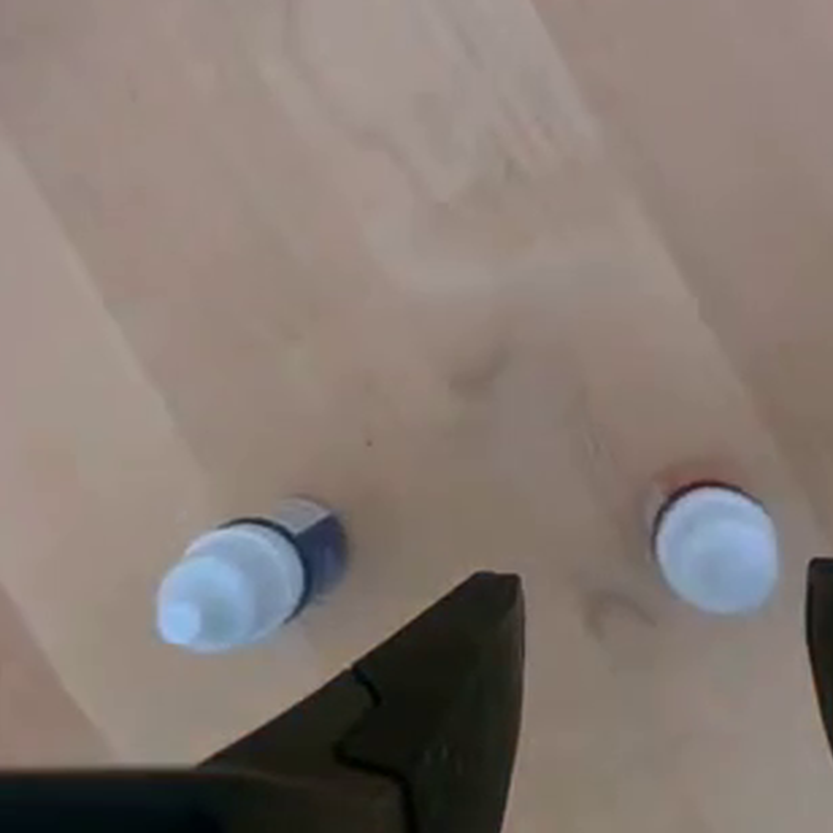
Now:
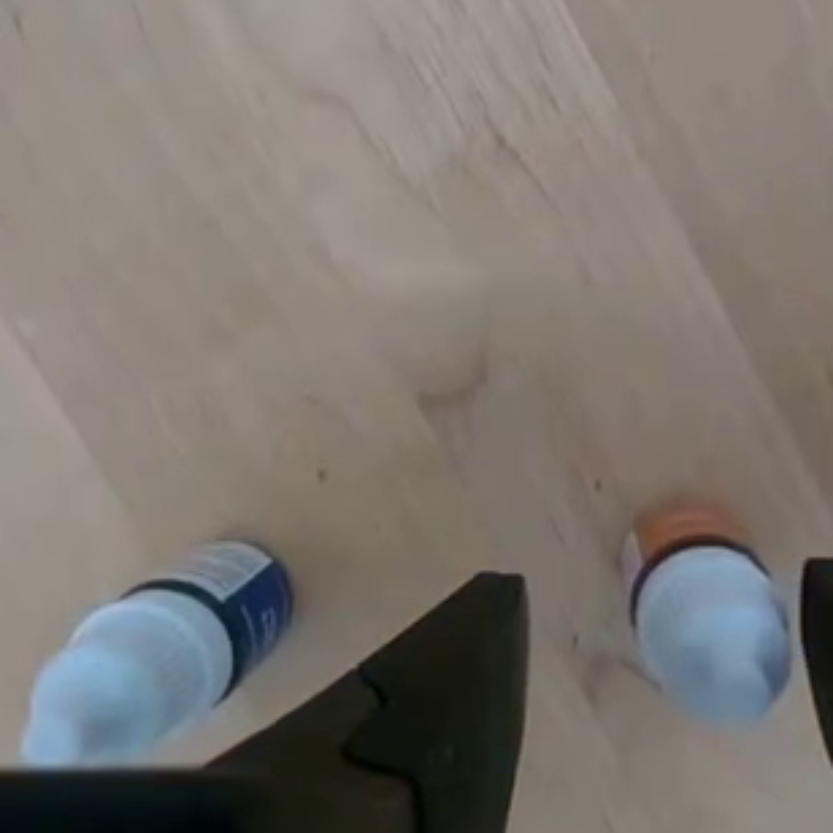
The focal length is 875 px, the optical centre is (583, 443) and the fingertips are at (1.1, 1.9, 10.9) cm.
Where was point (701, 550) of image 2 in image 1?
[707, 490]
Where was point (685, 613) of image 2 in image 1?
[696, 533]
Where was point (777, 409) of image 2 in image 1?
[747, 390]
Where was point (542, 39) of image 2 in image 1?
[544, 88]
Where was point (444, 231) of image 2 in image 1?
[469, 243]
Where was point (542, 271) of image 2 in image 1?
[546, 275]
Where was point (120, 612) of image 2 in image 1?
[224, 536]
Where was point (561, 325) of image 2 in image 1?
[564, 319]
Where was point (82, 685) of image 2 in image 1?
[200, 586]
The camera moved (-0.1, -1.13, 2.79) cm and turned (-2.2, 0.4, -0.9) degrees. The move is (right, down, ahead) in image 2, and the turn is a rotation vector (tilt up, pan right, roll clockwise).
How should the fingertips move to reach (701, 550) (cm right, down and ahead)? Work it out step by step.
In image 1: (707, 490)
Lens distortion: small
Without the rotation = (707, 490) rotated by (2.2, -0.4, 0.9) degrees = (700, 458)
Parallax in y = 458 - 550 = -92 px
Pixels from centre = 458 - 443 = 15 px
Depth = (focal length × move down - pixels from centre × move ahead) / parallax = (875 × (-1.13) - 15 × 2.79) / (-92) = (-988.75 - 41.85) / (-92) = -1030.6 / (-92) = 11.2 cm
Right of the camera = (x - centre x) × depth / focal length = (701 - 583) × 11.2 / 875 = 1.5 cm
Down from the camera = (y - centre y) × depth / focal length = (550 - 443) × 11.2 / 875 = 1.4 cm
From the fingertips = (right, down, depth) - fingertips = (1.5, 1.4, 11.2) - (1.1, 1.9, 10.9) = (0.4, -0.5, 0.3) cm
Between the fingers? yes
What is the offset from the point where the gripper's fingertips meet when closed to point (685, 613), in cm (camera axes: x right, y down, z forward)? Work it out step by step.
In image 1: (696, 533)
Lens distortion: small
Without the rotation = (696, 533) rotated by (2.2, -0.4, 0.9) degrees = (688, 501)
Parallax in y = 501 - 613 = -112 px
Pixels from centre = 501 - 443 = 58 px
Depth = (focal length × move down - pixels from centre × move ahead) / parallax = (875 × (-1.13) - 58 × 2.79) / (-112) = (-988.75 - 161.82) / (-112) = -1150.57 / (-112) = 10.3 cm
Right of the camera = (x - centre x) × depth / focal length = (685 - 583) × 10.3 / 875 = 1.2 cm
Down from the camera = (y - centre y) × depth / focal length = (613 - 443) × 10.3 / 875 = 2.0 cm
From the fingertips = (right, down, depth) - fingertips = (1.2, 2.0, 10.3) - (1.1, 1.9, 10.9) = (0.1, 0.1, -0.6) cm
Between the fingers? yes
